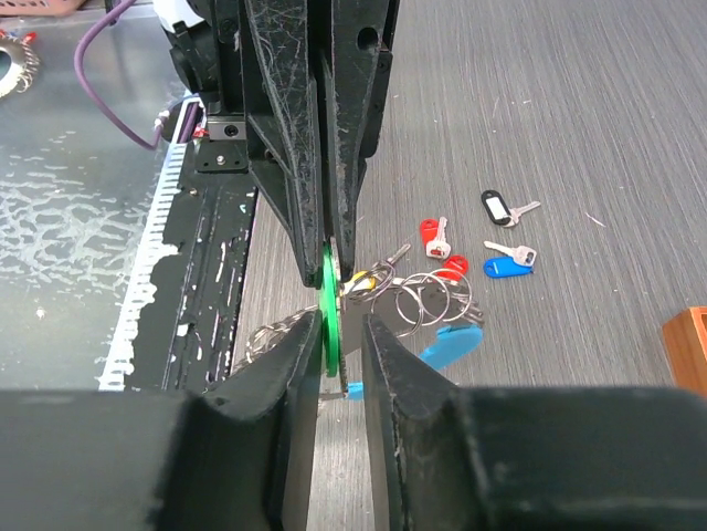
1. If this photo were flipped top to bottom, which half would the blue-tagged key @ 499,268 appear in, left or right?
Right
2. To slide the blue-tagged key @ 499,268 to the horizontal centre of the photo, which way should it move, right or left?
Left
